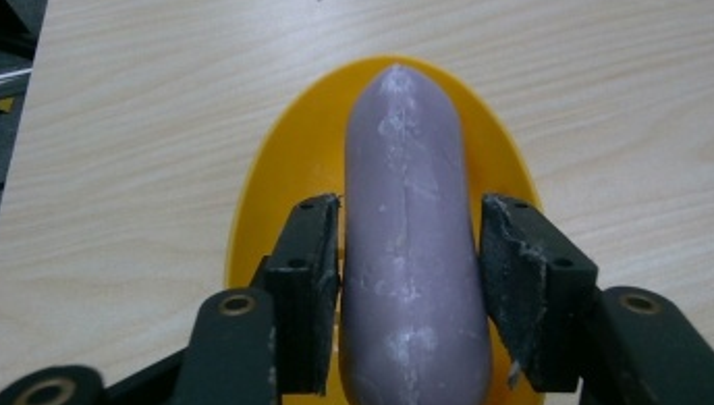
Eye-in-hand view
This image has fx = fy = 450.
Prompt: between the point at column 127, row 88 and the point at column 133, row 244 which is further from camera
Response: the point at column 127, row 88

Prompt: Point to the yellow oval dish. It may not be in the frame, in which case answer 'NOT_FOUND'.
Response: column 281, row 167

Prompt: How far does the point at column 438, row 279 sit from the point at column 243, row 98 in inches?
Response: 6.6 inches

